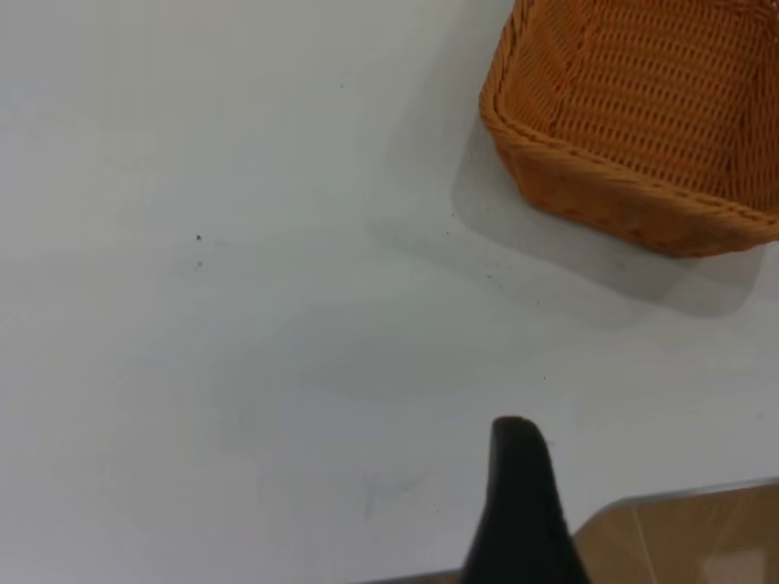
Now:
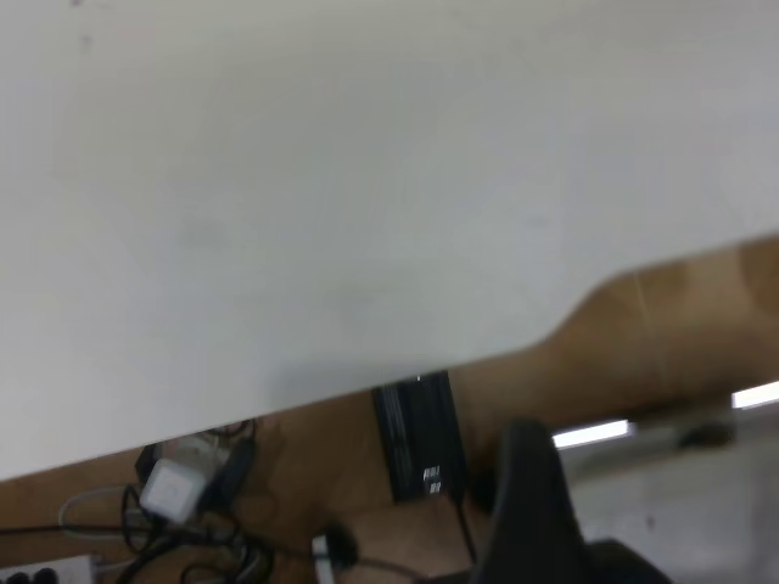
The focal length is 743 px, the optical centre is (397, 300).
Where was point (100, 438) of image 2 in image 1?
out of view
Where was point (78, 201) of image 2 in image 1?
[147, 385]
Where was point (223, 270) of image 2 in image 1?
[258, 456]
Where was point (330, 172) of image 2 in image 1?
[364, 381]
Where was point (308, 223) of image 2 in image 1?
[340, 422]
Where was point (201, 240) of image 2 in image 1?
[244, 427]
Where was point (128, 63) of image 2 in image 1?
[214, 284]
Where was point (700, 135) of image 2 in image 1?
[684, 384]
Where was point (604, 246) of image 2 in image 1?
[602, 470]
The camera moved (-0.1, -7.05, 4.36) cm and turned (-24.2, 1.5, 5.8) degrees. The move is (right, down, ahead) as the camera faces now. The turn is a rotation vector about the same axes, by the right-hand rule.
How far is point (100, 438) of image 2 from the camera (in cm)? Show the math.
In image 1: out of view, so can't triangulate
Depth ~ 38.3 cm
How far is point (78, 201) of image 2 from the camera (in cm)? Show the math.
In image 1: (147, 385)
Lens distortion: small
With the camera's turn undone = (147, 385) rotated by (24.2, -1.5, -5.8) degrees = (109, 91)
Disparity in y = 91 - 201 = -110 px
Pixels from centre = 91 - 300 = -209 px
Depth = (focal length * move down - pixels from centre * move ahead) / disparity = (743 * (-7.05) - (-209) * 4.36) / (-110) = (-5238.15 - (-911.24)) / (-110) = -4326.91 / (-110) = 39.3 cm
